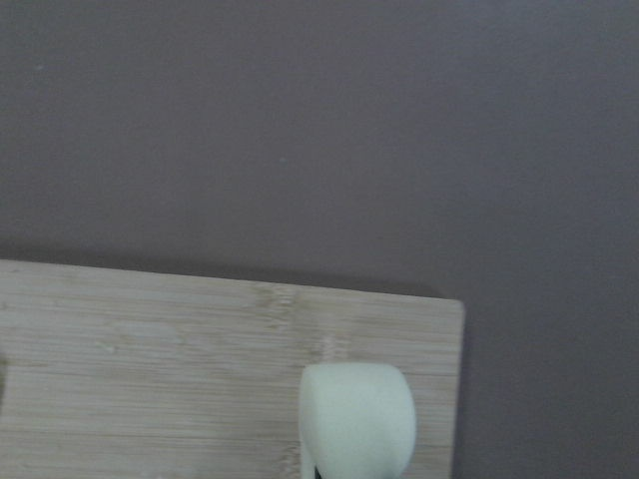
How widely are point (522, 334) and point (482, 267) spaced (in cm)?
4.0

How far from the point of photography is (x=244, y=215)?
0.712 feet

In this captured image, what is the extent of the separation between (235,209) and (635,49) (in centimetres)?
24.1

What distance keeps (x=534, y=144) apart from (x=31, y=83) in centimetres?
24.6

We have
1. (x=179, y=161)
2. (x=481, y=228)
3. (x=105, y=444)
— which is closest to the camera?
(x=105, y=444)

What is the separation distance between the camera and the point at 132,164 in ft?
0.691

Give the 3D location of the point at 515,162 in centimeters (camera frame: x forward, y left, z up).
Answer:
(24.3, -10.2, 4.2)

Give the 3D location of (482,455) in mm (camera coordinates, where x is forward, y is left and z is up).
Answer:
(227, -80, -105)

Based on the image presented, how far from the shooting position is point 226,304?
19.6 centimetres

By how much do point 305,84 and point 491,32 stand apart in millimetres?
106

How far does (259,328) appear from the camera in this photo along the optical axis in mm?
197

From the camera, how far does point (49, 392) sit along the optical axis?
181 millimetres

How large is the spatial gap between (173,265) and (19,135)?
0.088 meters

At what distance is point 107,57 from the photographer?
0.696ft

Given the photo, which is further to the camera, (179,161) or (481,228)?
(481,228)

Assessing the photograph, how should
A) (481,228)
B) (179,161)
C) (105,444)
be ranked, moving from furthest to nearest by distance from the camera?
(481,228)
(179,161)
(105,444)

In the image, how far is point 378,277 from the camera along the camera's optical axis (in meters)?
0.225

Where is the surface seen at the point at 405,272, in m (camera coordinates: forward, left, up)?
(0.228, -0.042, -0.015)

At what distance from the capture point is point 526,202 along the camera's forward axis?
0.242m

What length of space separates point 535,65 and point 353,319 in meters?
0.170

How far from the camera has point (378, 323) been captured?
207 mm

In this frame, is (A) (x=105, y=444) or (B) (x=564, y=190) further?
(B) (x=564, y=190)
